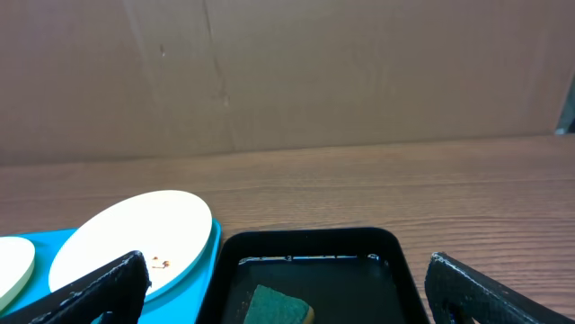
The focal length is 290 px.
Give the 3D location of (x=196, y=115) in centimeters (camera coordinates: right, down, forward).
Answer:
(-18.9, -9.6, 62.2)

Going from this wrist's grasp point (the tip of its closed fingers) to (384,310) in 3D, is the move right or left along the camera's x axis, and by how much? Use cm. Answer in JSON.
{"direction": "right", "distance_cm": 9.5}

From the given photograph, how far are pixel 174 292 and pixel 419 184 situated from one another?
384mm

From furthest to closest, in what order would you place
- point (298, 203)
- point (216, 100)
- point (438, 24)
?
1. point (216, 100)
2. point (438, 24)
3. point (298, 203)

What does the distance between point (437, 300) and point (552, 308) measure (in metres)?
0.278

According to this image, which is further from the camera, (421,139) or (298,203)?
(421,139)

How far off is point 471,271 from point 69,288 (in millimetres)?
100

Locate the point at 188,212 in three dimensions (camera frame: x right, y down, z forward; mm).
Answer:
(-135, 73, 407)

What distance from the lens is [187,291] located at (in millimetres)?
317

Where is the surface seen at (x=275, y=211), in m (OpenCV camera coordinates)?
(-0.014, 0.076, 0.444)

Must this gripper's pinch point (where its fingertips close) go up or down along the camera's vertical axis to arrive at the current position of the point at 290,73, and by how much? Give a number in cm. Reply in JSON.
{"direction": "up", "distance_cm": 20.5}

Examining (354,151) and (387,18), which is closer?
(387,18)

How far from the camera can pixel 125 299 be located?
83 mm

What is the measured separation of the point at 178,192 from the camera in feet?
1.422

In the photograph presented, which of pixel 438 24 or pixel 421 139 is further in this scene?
pixel 421 139

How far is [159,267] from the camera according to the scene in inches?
13.41

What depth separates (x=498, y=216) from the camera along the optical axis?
380 mm

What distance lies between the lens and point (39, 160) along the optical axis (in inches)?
27.81

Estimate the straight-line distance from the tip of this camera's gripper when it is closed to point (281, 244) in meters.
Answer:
0.250

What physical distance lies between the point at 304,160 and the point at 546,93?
48.3 centimetres

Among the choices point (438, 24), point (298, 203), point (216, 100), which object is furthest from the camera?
point (216, 100)

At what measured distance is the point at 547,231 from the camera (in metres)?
0.346

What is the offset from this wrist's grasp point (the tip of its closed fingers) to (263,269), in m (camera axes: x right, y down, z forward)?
(-0.024, 0.089, 0.238)

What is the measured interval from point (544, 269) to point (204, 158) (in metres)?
0.577

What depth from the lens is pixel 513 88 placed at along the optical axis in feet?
1.821

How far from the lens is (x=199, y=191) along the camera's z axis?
0.517m

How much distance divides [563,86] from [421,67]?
0.892 ft
